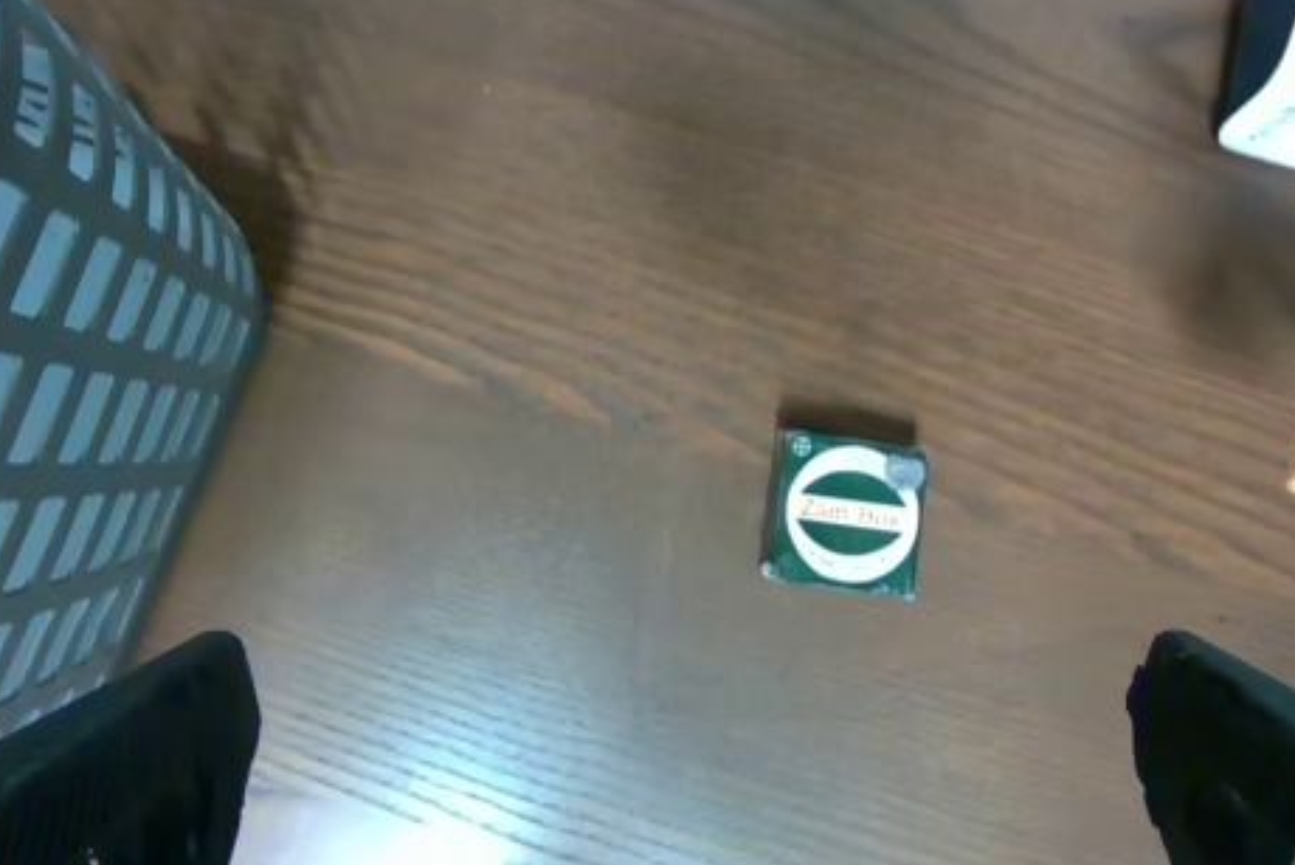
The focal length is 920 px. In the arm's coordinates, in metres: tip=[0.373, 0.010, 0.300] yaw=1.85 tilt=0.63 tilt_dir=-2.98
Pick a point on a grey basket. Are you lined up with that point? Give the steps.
Grey basket: at (23, 308)
Where the gripper would land if lowered vertically: (618, 558)
Offset right in the picture ≈ -0.143 m
Offset up in the picture ≈ 0.065 m
Picture right, in the arm's axes = (cos(yaw), sin(yaw)) = (cos(1.85), sin(1.85)) = (-0.276, 0.961)
Picture up, in the arm's axes = (-sin(yaw), cos(yaw)) = (-0.961, -0.276)
Move = offset right × picture right + offset up × picture up = -0.143 × (-0.276, 0.961) + 0.065 × (-0.961, -0.276) = (-0.023, -0.155) m
New position = tip + move = (0.373, 0.010) + (-0.023, -0.155) = (0.350, -0.145) m
Length of the move = √((-0.023)² + (-0.155)²) = 0.157 m
Lined up (within 0.02 m)? 0.157 ≥ 0.02, so no
